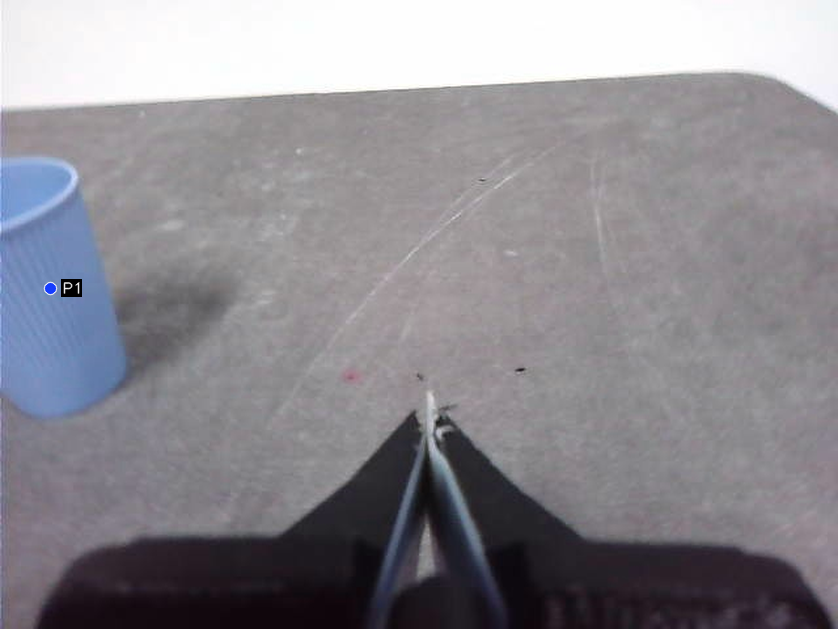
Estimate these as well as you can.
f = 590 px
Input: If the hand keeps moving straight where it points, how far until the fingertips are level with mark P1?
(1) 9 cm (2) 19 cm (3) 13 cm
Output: 3
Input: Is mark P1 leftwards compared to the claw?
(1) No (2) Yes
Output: 2
